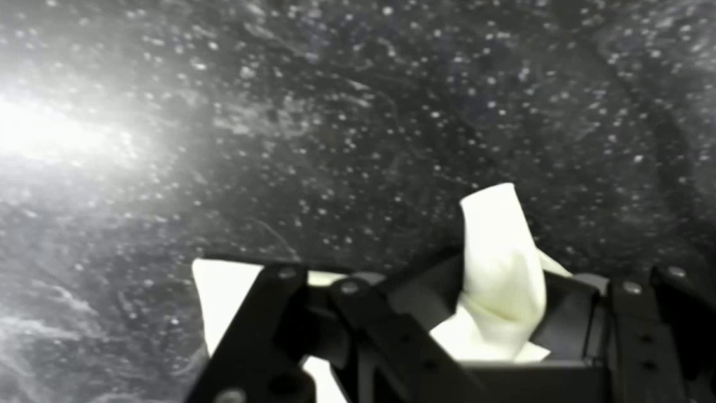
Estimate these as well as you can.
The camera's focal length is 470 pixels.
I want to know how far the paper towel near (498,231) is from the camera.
approx. 14.2 cm
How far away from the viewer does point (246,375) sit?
approx. 9.1 cm
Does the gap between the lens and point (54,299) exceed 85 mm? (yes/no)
yes
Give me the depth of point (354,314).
approx. 10.9 cm
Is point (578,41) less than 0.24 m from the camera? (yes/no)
yes
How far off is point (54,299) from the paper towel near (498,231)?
approx. 16.4 cm
